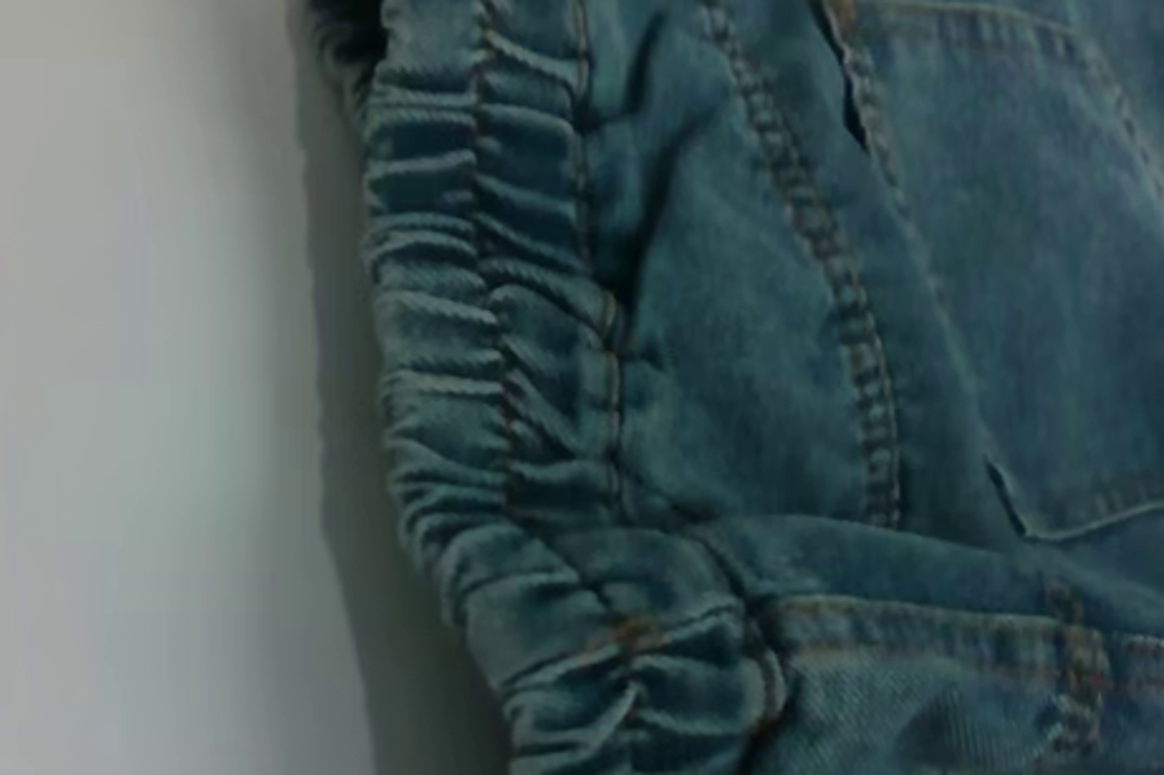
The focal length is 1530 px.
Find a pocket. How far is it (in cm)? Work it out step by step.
Position in the image: (993, 122)
Opposite edges: (952, 3), (1153, 510)
Size in pixels = sqrt((1153 - 952)**2 + (510 - 3)**2) = 545 px
Real size ~ 13.0 cm
Distance from the camera = focal length * real size / size in pixels = 1530 * 13.0 / 545 = 36.5 cm
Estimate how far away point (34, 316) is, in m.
0.223
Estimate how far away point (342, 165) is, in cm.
26.3
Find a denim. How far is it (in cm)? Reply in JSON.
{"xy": [809, 261], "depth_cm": 29.0}
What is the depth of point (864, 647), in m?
0.256
